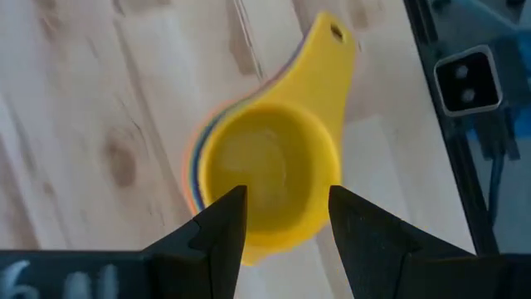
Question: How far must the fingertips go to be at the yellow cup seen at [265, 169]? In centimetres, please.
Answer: 4.2 centimeters

